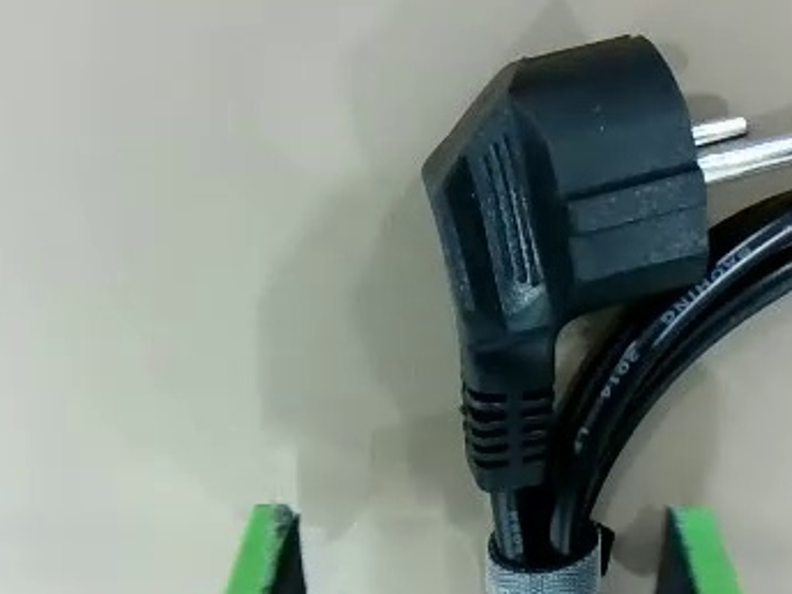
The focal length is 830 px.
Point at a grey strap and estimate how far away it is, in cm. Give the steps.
Location: (535, 581)
Endpoints: (486, 583), (603, 573)
Size in the image = sqrt((603 - 486)^2 + (583 - 573)^2) = 117 px
Physical size ≈ 2.1 cm
Depth = focal length * physical size / size in the image = 830 * 2.1 / 117 = 14.9 cm
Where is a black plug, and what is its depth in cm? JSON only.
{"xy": [576, 219], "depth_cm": 10.3}
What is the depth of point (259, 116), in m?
0.136
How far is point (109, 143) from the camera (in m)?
0.141
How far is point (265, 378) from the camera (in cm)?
15.2
